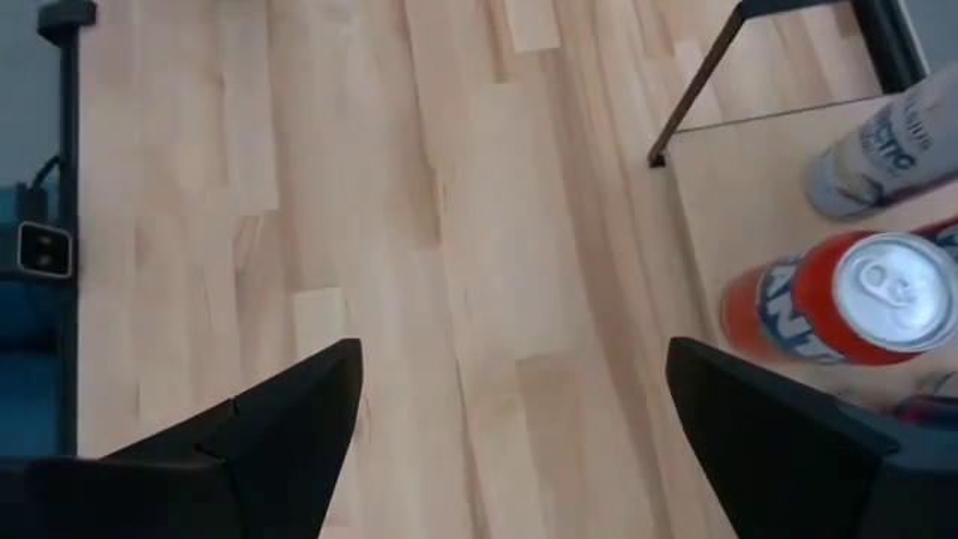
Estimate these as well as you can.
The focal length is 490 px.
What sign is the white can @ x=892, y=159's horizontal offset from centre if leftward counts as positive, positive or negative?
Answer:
negative
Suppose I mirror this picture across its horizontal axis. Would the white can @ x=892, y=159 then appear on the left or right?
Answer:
right
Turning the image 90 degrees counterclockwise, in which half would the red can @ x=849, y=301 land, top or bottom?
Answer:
top
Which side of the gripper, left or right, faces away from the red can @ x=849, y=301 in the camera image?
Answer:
left
